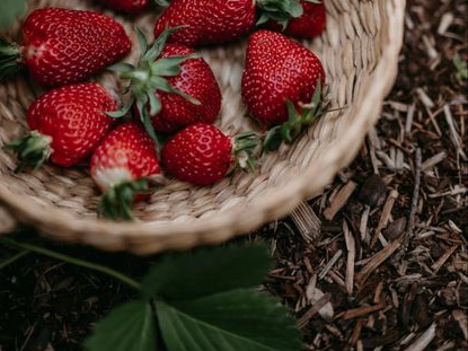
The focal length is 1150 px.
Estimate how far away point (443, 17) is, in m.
0.613
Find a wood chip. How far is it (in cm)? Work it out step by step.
Position in the image: (350, 259)
Edge pixels: (345, 220), (350, 296)
Span in the image = sqrt((350 - 345)**2 + (296 - 220)**2) = 76 px
Physical span ~ 3.6 cm
Distance = focal length * physical span / span in the image = 1150 * 3.6 / 76 = 54.5 cm
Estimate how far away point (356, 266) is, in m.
0.545
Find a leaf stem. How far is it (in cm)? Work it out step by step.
Position in the image: (73, 261)
Edge pixels: (1, 238), (140, 286)
Span in the image = sqrt((140 - 1)**2 + (286 - 238)**2) = 147 px
Physical span ~ 6.3 cm
Distance = focal length * physical span / span in the image = 1150 * 6.3 / 147 = 49.3 cm
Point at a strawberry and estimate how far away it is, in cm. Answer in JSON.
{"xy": [236, 2], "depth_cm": 53.2}
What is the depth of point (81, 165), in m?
0.528
